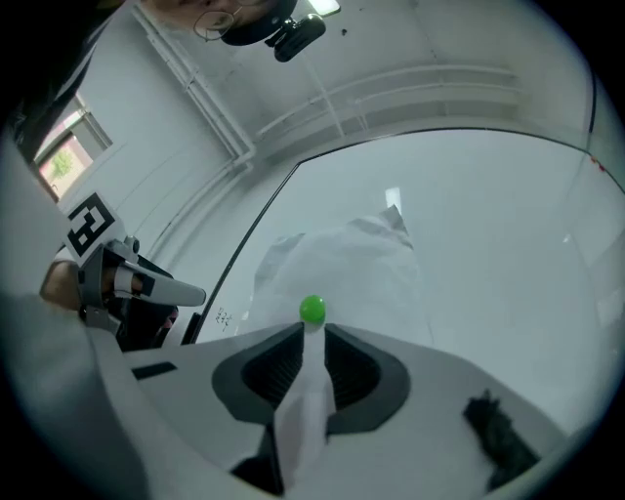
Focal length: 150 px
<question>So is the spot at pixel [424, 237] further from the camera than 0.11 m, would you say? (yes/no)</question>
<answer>yes</answer>
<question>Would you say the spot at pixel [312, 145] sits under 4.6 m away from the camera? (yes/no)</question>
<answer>yes</answer>
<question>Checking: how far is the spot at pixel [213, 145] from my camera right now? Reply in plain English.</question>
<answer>Its depth is about 1.51 m.</answer>
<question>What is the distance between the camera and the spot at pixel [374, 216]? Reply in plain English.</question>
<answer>Roughly 0.19 m.</answer>
